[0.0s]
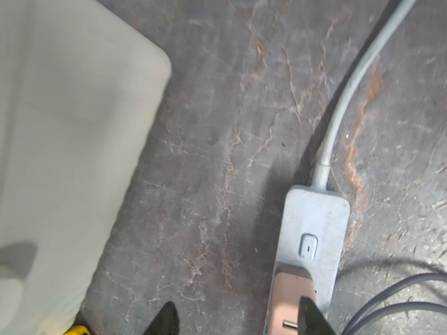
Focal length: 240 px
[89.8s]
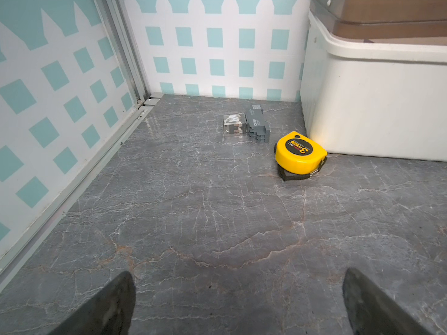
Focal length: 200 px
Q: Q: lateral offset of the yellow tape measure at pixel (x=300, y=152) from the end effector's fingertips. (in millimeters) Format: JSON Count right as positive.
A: {"right_mm": 79}
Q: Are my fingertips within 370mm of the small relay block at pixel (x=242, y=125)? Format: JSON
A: {"estimate": true}
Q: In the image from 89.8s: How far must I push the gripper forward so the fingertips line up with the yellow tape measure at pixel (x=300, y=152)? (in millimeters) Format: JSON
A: {"estimate_mm": 172}
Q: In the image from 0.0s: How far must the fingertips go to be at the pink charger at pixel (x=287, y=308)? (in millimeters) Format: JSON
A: {"estimate_mm": 55}
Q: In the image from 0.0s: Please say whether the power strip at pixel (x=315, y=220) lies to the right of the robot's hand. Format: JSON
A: {"estimate": true}
